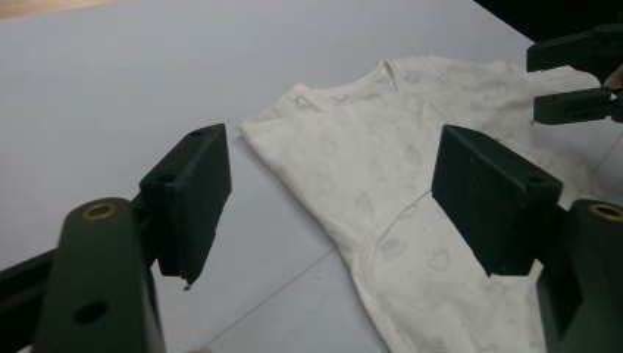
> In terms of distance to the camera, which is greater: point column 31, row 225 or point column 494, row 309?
Point column 494, row 309 sits farther back.
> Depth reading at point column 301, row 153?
Somewhere near 231 mm.
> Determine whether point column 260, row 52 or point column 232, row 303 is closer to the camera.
That's point column 232, row 303.
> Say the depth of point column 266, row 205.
Point column 266, row 205 sits about 211 mm away.
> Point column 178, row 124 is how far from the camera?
It's about 231 mm away.
